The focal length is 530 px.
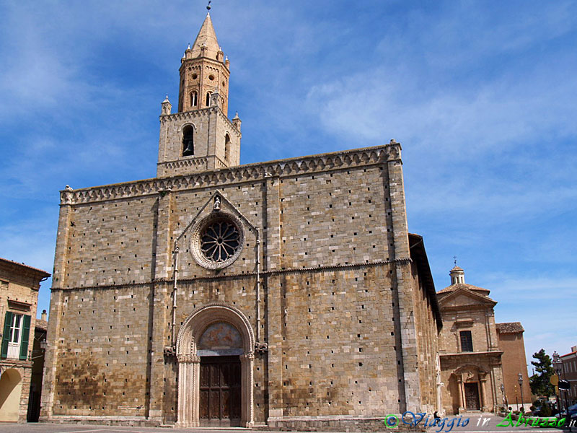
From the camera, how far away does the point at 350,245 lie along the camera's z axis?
20.0 metres

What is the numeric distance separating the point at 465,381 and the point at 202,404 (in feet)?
82.3

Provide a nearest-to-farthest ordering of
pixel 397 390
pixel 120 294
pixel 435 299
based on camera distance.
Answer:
1. pixel 397 390
2. pixel 120 294
3. pixel 435 299

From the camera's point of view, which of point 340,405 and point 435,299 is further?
point 435,299

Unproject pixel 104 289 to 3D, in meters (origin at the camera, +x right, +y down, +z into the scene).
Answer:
(-7.85, 3.09, 22.56)

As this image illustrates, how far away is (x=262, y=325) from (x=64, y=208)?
37.1ft

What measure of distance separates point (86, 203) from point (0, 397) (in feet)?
29.2

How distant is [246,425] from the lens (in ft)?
63.4

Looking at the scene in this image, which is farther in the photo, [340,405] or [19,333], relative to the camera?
[19,333]

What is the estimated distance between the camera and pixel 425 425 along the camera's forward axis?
17.5m

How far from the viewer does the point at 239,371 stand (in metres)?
20.5

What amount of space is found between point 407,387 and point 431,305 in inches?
593

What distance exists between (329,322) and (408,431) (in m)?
4.48

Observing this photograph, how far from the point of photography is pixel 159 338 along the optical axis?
20969mm

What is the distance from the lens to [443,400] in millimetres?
37594

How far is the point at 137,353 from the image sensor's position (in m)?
21.2

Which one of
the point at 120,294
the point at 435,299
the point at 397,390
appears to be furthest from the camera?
the point at 435,299

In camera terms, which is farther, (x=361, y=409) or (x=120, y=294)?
(x=120, y=294)

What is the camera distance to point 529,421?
2427cm

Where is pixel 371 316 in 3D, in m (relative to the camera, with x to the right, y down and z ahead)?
(3.00, 3.59, 19.05)

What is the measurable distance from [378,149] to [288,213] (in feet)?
14.2

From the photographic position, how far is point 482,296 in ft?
134

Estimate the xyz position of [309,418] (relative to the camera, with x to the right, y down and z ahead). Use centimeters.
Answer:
(72, 711, 1861)
